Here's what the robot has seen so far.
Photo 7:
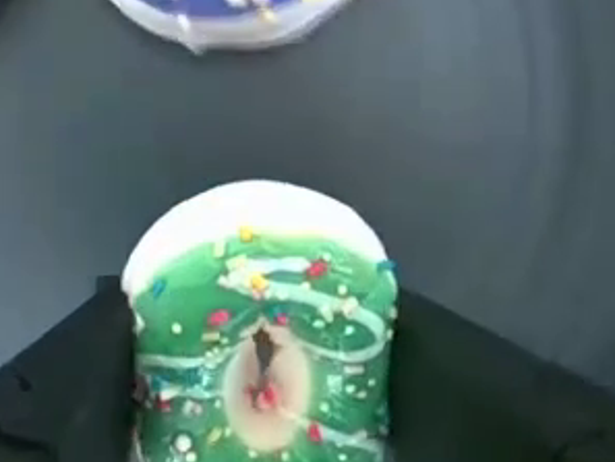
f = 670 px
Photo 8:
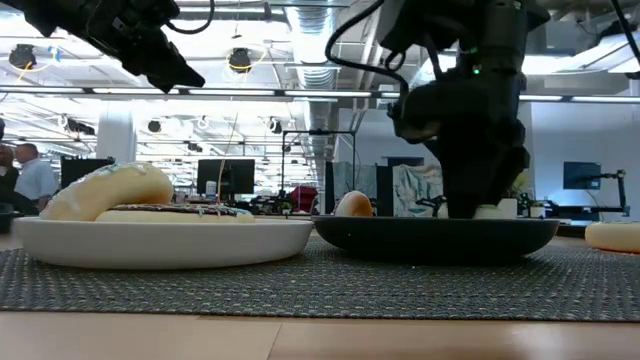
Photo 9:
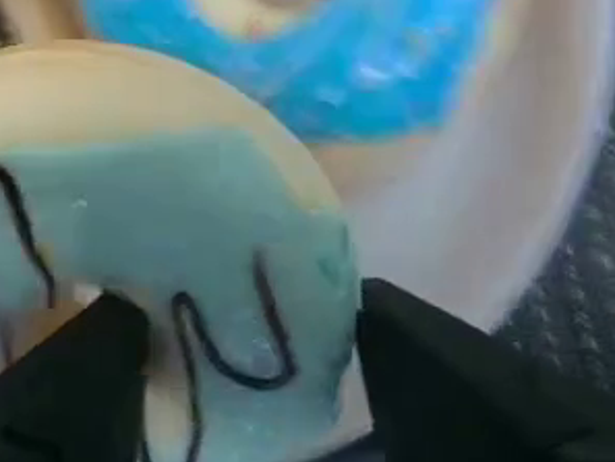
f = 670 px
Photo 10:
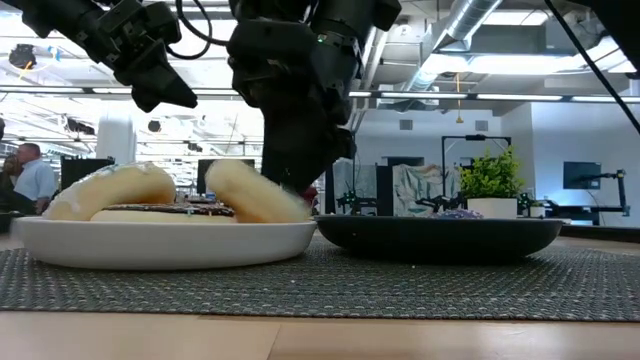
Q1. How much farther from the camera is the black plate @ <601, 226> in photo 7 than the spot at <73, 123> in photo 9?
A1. 1.0 in.

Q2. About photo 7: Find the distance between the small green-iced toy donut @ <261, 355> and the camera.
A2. About 3.6 in.

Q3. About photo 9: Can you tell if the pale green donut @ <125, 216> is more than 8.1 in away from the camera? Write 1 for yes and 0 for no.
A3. 0

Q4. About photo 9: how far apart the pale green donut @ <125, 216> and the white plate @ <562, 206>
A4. About 3.0 in.

